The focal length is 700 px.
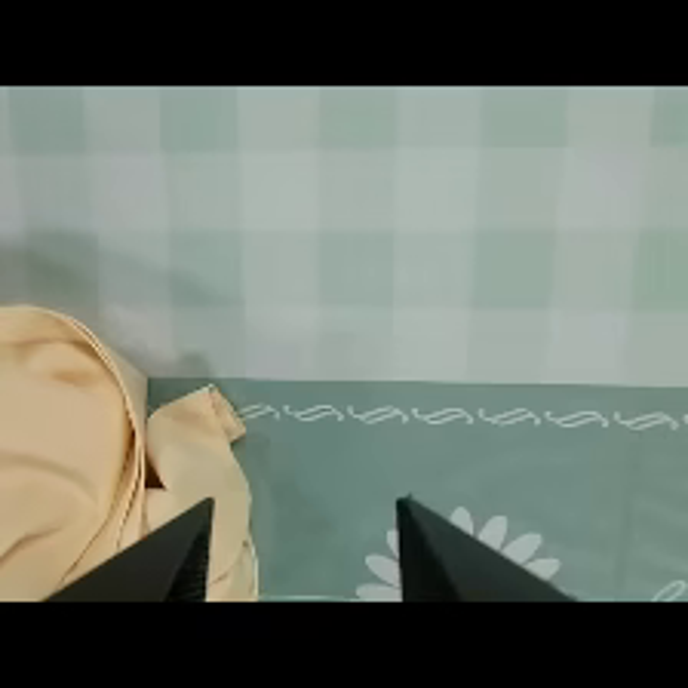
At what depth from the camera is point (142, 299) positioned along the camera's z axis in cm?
39.0

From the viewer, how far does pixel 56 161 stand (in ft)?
1.22

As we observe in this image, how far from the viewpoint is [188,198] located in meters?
0.37

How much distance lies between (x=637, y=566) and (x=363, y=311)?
21.7 centimetres

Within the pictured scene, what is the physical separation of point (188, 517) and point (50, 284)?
0.26 metres

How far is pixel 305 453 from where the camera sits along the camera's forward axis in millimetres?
407

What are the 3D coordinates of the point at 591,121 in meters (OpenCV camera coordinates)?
(0.140, -0.125, 0.339)

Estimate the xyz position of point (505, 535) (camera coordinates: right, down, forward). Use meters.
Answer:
(0.120, 0.089, 0.410)

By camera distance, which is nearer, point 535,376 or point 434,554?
point 434,554

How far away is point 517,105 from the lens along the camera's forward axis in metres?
0.34

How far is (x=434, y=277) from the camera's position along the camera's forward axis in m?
0.37

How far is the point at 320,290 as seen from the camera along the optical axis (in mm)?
377

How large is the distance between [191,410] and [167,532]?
23.3 centimetres

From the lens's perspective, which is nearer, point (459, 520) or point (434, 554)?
point (434, 554)

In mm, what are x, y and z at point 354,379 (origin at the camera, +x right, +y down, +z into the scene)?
(31, -2, 390)

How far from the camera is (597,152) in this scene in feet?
1.12

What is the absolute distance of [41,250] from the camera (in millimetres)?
389

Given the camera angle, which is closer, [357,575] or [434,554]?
[434,554]

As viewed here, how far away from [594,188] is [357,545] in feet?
0.77

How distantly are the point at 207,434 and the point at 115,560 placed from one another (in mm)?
248

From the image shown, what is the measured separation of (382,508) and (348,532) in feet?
0.09
